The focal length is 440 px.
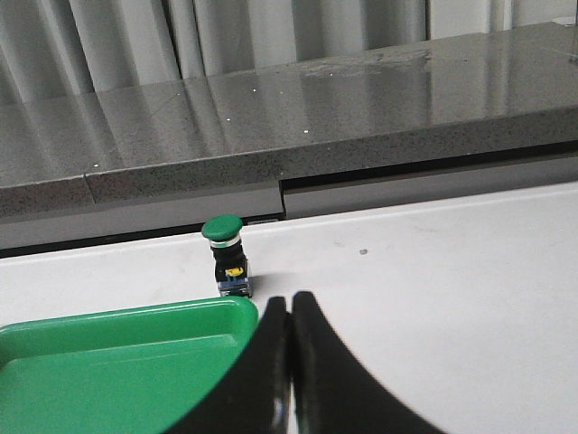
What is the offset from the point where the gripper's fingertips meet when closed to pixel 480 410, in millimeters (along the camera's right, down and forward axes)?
(124, 101, 177)

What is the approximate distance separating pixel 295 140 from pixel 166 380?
29.9 centimetres

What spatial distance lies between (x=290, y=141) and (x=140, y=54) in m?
0.73

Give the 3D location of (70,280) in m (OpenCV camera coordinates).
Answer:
(-0.247, 0.085, 0.515)

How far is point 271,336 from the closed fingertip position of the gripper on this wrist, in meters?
0.03

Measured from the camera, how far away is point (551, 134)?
19.74 inches

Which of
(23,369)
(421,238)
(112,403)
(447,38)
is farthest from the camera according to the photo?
(447,38)

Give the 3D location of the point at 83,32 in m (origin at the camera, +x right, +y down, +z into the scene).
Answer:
(-0.482, -0.414, 1.067)

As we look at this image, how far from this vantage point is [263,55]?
1124mm

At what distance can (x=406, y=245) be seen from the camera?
475 mm

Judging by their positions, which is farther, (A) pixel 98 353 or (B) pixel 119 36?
(B) pixel 119 36

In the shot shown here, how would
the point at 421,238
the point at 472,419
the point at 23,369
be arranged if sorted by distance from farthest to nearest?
the point at 421,238, the point at 23,369, the point at 472,419

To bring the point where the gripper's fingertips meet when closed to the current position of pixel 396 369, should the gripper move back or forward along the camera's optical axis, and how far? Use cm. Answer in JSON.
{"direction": "forward", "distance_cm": 21.7}

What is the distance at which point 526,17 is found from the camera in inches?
40.78

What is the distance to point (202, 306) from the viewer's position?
1.280ft

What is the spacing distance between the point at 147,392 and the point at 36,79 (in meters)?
1.06

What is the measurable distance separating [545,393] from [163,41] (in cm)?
104.2

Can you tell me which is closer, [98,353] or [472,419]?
[472,419]

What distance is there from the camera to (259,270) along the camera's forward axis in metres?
0.47

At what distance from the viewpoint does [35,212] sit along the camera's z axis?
0.56m

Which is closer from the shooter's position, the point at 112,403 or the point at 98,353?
the point at 112,403

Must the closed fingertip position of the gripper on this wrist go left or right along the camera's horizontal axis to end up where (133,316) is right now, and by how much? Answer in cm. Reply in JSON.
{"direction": "left", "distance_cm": 13.7}

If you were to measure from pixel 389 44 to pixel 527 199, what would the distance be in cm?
70.4

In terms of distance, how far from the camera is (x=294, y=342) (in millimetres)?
89

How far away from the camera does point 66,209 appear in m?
0.56

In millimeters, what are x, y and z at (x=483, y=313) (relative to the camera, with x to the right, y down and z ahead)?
(163, 88, 371)

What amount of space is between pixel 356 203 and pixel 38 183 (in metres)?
0.39
